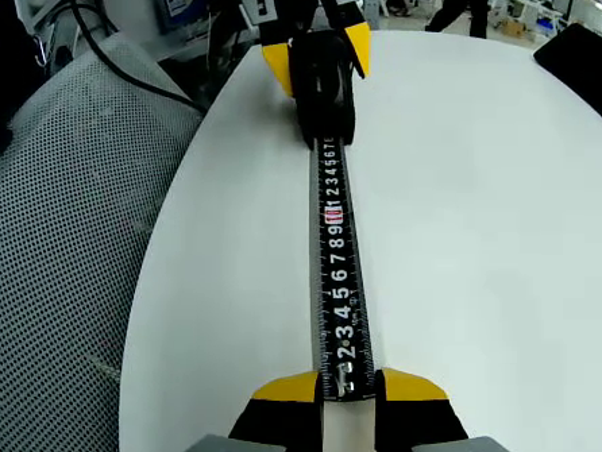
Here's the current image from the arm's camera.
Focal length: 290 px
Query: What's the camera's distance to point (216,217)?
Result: 18.8 cm
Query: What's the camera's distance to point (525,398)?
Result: 8.6 cm
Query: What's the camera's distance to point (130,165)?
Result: 22.7 cm
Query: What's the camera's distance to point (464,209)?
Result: 15.4 cm
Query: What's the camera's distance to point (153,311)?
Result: 15.6 cm
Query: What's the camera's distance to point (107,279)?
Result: 18.2 cm
